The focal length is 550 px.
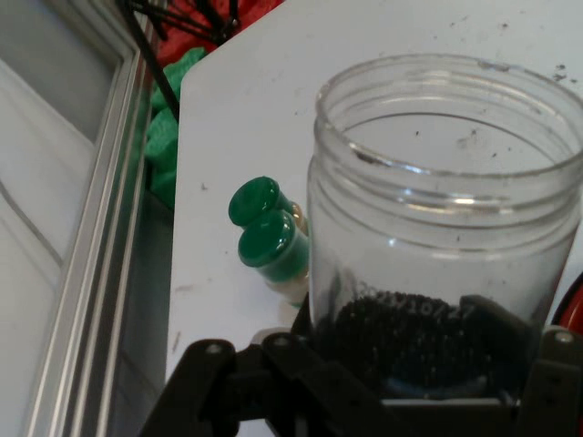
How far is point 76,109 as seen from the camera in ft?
2.876

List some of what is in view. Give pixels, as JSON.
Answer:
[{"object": "jar", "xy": [446, 228]}]

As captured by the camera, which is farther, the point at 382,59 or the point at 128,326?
the point at 128,326

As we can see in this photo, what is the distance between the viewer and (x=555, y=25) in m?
0.428

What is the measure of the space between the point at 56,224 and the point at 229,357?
2.134 feet

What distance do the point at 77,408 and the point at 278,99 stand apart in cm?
36.5

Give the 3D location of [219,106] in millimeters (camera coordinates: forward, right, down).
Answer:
(665, -88, -135)

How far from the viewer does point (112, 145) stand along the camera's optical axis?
817 mm

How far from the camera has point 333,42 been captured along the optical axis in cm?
60.7

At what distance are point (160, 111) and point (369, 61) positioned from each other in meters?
0.454

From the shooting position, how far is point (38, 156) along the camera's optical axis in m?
0.752

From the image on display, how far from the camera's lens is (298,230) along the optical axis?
305 mm

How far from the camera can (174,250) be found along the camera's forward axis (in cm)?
53.4

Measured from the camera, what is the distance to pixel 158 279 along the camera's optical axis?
855 millimetres

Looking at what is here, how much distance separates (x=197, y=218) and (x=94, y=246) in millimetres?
183

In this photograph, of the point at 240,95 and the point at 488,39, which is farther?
the point at 240,95

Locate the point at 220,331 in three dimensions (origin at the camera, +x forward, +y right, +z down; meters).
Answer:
(0.432, -0.055, 0.089)

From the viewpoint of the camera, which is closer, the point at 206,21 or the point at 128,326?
the point at 128,326
